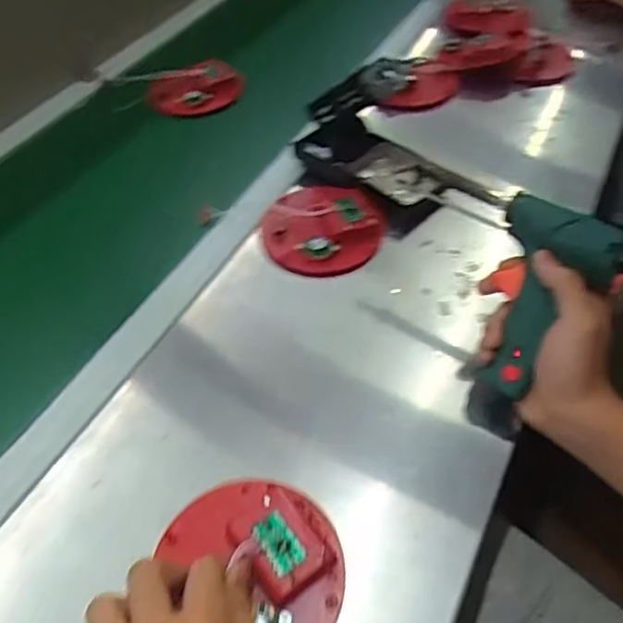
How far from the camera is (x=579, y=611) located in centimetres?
48.8

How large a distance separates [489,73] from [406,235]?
0.343 metres

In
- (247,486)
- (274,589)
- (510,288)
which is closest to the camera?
(274,589)

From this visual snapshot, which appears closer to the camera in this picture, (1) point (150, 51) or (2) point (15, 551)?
(2) point (15, 551)

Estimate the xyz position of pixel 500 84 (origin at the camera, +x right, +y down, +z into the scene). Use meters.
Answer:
(0.252, -0.303, 0.808)

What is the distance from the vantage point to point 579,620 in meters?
0.481

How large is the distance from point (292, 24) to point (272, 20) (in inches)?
1.53

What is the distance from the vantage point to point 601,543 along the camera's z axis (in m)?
1.038

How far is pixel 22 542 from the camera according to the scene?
414 mm

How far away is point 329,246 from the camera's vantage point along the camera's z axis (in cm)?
57.7

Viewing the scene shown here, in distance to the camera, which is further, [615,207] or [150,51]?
[615,207]

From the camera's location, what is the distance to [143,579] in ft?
1.100

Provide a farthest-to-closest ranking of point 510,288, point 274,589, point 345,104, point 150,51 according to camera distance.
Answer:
point 150,51 > point 345,104 > point 510,288 > point 274,589

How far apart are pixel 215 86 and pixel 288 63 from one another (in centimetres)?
14.4

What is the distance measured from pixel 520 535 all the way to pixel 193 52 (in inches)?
31.02

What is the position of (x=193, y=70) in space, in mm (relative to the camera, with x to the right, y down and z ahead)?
(-160, -328, 825)

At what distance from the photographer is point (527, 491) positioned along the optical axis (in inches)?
40.80

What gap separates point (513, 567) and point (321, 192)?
1.301 feet

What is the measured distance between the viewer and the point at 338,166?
26.26 inches

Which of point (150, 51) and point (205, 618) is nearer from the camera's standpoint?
point (205, 618)

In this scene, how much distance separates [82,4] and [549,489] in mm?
983

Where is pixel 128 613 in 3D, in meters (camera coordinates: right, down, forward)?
(-0.100, 0.164, 0.329)

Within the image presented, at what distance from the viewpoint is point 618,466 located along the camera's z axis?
0.432 m
